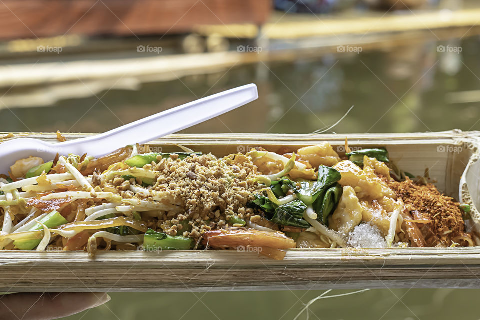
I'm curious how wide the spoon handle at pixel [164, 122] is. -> About 0.4 inches across.
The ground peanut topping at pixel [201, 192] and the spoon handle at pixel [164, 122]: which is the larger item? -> The spoon handle.
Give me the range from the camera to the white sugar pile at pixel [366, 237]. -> Its depth is about 9.8 inches.
